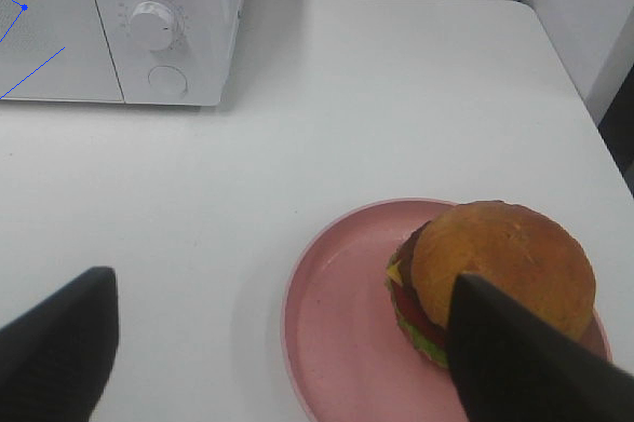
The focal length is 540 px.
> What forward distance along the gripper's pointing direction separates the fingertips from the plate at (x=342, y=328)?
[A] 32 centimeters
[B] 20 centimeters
[B]
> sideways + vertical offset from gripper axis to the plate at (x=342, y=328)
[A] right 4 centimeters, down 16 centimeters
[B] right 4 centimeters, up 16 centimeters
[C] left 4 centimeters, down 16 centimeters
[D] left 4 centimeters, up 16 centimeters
[A]
